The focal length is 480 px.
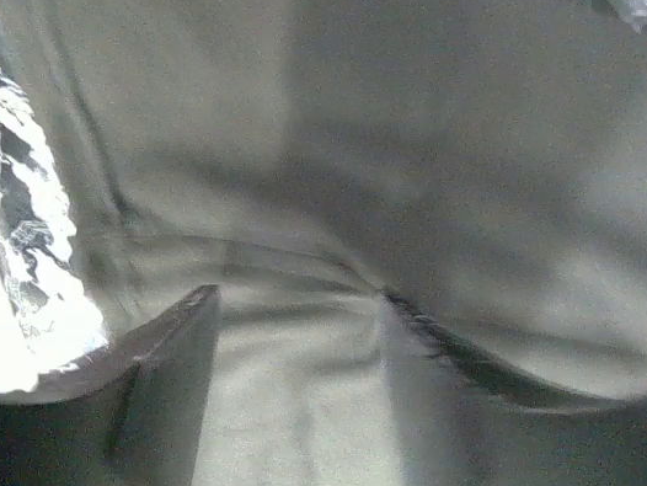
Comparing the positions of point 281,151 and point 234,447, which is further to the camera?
point 234,447

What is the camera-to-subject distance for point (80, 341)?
9.04 inches

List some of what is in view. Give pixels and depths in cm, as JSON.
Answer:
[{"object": "cloth", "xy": [400, 121], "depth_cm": 11.7}]

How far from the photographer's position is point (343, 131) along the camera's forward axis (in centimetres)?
12.3

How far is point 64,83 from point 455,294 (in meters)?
0.133

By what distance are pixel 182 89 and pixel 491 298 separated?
10.6cm

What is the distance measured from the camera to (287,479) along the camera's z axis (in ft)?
0.833

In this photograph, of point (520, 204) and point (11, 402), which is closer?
point (11, 402)

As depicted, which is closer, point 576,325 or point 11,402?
point 11,402

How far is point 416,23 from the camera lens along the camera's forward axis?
10.3cm

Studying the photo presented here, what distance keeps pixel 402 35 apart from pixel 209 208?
0.080 meters

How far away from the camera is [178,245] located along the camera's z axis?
6.58 inches

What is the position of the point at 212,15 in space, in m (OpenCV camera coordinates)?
(-0.027, -0.055, 0.114)

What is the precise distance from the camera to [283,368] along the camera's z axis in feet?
0.635

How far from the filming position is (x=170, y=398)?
0.314 ft

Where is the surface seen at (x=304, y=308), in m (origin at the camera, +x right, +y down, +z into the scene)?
(-0.007, 0.023, 0.168)

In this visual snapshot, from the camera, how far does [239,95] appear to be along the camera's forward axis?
125 mm
